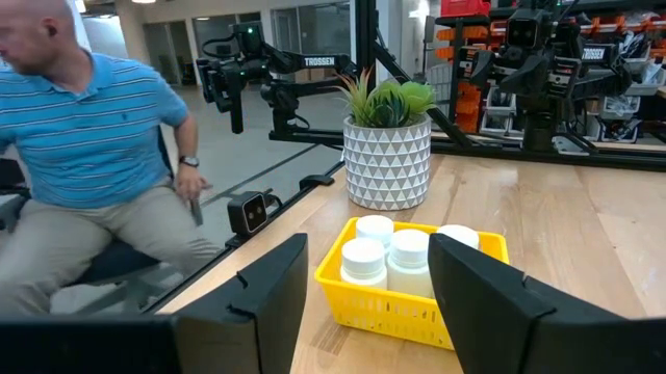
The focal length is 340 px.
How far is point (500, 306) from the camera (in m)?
0.067
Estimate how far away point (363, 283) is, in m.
0.275
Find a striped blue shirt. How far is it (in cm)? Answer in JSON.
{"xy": [81, 135], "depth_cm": 75.4}
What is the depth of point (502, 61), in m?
0.534
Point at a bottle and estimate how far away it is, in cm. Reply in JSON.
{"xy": [364, 264], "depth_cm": 27.6}
